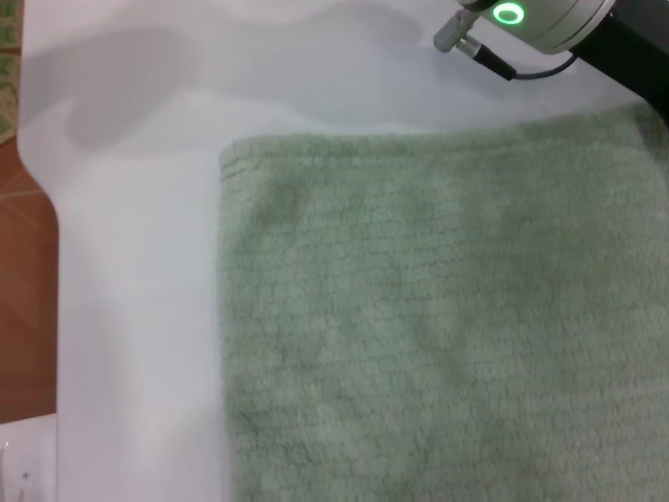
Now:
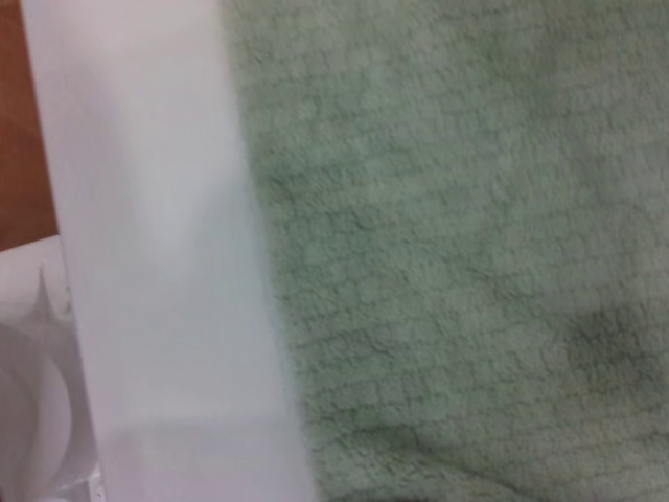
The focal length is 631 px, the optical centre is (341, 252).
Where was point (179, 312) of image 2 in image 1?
out of view
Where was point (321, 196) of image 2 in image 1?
[279, 431]
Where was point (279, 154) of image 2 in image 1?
[249, 393]
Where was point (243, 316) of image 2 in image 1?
out of view
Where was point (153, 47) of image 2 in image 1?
[161, 300]
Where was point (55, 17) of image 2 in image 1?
[87, 269]
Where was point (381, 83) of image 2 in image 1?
[334, 343]
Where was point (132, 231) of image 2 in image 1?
[119, 450]
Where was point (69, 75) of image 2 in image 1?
[90, 316]
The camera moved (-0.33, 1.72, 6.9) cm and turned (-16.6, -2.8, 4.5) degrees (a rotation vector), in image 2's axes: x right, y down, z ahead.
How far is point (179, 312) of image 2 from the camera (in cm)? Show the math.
Same point in image 1: out of view, so can't triangulate
Depth by eye ≈ 23.5 cm
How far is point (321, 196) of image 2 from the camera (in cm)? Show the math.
Same point in image 1: (279, 431)
Lens distortion: small
Corrected for the turn = (279, 431) rotated by (16.6, 2.8, -4.5) degrees = (319, 246)
Shift in y = 246 - 196 = 50 px
Pixels from centre = 246 - 252 = -6 px
Depth = (focal length × move down - pixels from centre × move ahead) / shift = (631 × 1.72 - (-6) × 6.9) / 50 = (1085.32 - (-41.4)) / 50 = 1126.72 / 50 = 22.5 cm
